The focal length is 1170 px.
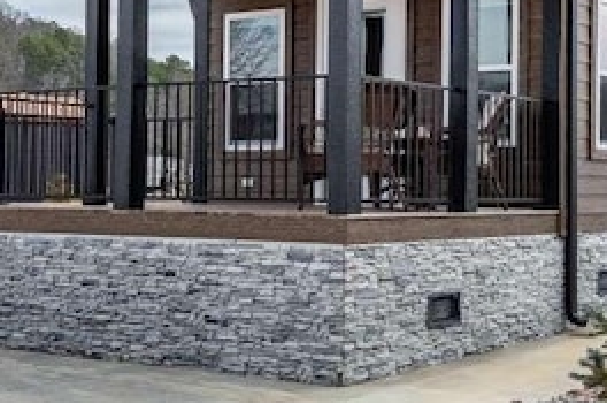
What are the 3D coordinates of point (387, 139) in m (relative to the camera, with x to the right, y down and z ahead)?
(0.57, -0.42, 7.89)

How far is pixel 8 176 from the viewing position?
381 inches

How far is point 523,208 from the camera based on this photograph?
9.11m

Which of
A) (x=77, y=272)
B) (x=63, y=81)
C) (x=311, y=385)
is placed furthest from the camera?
(x=63, y=81)

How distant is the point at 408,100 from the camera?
326 inches

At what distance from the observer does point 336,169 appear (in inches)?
273

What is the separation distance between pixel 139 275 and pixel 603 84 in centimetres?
440

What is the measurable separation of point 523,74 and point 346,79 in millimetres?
2990

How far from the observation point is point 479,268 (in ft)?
26.5

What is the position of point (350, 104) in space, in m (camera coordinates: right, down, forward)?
(0.28, -0.57, 6.89)

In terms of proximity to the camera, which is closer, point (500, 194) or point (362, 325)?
point (362, 325)

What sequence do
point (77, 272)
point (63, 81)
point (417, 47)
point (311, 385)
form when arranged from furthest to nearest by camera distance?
point (63, 81)
point (417, 47)
point (77, 272)
point (311, 385)

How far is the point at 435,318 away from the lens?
25.2 ft

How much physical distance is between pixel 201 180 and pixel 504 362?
13.0 ft

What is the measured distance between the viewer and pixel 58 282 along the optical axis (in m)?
8.36

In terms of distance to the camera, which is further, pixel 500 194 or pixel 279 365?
pixel 500 194

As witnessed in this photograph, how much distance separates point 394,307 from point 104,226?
2.14 meters

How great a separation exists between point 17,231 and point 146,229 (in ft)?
4.51

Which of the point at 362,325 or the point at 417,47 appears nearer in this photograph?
the point at 362,325

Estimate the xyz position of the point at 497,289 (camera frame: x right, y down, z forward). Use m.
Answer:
(1.39, 0.62, 8.31)

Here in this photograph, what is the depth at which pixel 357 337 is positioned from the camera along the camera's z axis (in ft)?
22.7

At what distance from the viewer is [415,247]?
24.2ft

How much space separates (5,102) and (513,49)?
4.37 metres
